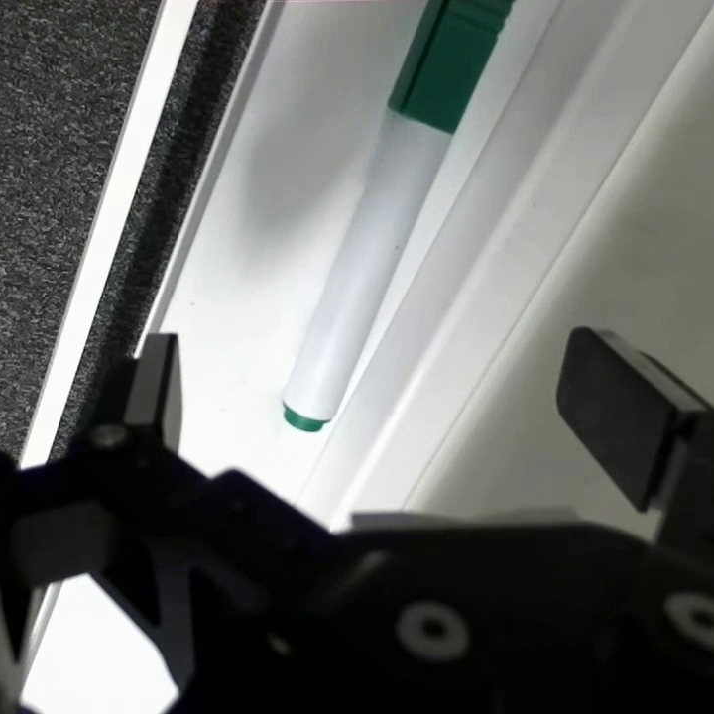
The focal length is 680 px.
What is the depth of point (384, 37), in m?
0.16
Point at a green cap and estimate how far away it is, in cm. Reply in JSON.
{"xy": [456, 36], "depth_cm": 15.8}
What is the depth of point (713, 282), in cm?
41.6
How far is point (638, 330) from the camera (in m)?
0.45
